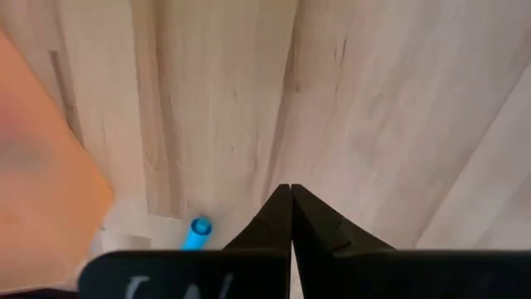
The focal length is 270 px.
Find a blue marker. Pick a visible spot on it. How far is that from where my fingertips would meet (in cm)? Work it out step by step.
Where the fingertips would meet: pixel (292, 199), depth ~ 11.0 cm
Blue marker: pixel (200, 231), depth ~ 22.6 cm
Forward = object depth - fingertip depth = 22.6 - 11.0 = 11.6 cm
Right of the fingertips ~ -6.7 cm
Down from the fingertips ~ 4.8 cm
Total distance = sqrt(forward**2 + right**2 + down**2) = sqrt(11.6**2 + (-6.7)**2 + 4.8**2) = 14.2 cm
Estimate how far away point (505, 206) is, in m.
0.208
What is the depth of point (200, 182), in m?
0.210
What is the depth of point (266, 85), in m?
0.169
